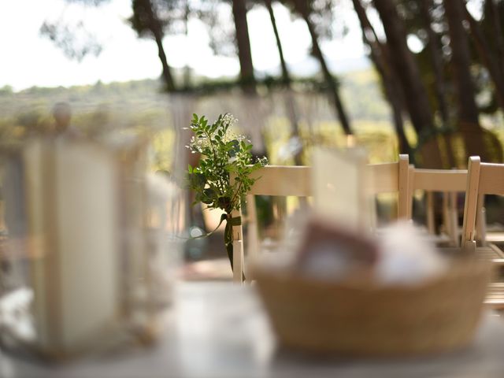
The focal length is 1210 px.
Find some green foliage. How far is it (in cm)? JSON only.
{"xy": [220, 163], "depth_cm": 360.6}
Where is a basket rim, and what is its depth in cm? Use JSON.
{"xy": [374, 284], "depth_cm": 185.7}
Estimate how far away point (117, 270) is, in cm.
191.0
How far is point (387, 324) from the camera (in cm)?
187.3
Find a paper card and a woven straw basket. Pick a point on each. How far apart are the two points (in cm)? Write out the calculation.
Paper card: pixel (341, 187), depth ≈ 198.7 cm
Woven straw basket: pixel (376, 313), depth ≈ 186.9 cm
Difference in the image plane ≈ 20.0 cm
Depth difference = 198.7 - 186.9 = 11.8 cm
Distance = sqrt(difference in the image plane^2 + depth difference^2) = sqrt(20.0^2 + 11.8^2) = 23.2 cm
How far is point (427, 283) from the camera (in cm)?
186.4
